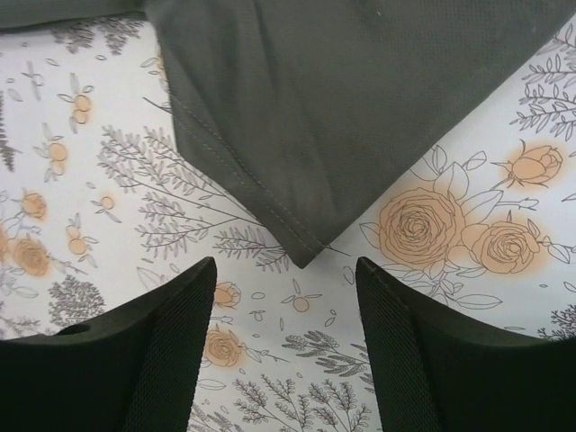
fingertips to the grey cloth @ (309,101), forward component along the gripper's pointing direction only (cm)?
Around 7.1 cm
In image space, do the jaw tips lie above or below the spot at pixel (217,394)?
Above
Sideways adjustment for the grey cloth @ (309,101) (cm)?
1.1 cm right
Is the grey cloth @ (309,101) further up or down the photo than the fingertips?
Up
